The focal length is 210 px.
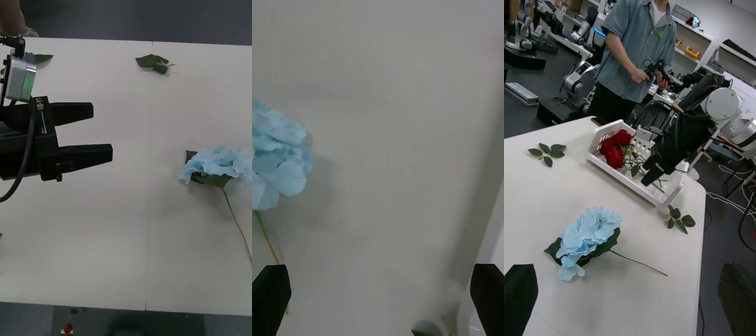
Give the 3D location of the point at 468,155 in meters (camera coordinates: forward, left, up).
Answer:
(0.231, -0.104, 0.014)

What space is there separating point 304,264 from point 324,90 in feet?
0.73

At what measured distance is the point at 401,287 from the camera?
0.846 feet

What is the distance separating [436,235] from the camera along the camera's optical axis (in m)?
0.24

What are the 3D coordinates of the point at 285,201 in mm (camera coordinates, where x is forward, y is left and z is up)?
(265, 116, -42)

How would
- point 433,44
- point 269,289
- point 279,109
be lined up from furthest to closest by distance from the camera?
point 279,109 → point 433,44 → point 269,289

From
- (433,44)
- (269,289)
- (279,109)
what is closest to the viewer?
(269,289)

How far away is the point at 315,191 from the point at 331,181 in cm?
2.4

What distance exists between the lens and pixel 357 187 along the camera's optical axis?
0.25m

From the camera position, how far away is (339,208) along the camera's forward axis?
0.843 ft

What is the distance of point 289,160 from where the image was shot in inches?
7.81

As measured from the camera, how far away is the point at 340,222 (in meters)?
0.26

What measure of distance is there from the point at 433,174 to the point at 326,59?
18.3 cm

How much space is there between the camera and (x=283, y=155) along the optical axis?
0.20 meters

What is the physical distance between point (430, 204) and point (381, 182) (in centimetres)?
6.2

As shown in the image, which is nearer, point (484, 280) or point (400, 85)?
point (484, 280)

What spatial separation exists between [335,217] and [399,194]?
8.6 cm

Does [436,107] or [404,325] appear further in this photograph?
[404,325]

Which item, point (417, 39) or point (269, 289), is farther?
point (417, 39)

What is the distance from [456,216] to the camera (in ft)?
0.79

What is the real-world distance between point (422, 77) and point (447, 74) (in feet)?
0.09

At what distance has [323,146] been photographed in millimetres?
251

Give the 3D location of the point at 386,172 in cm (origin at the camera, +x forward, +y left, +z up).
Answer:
(24.5, -1.3, -0.5)
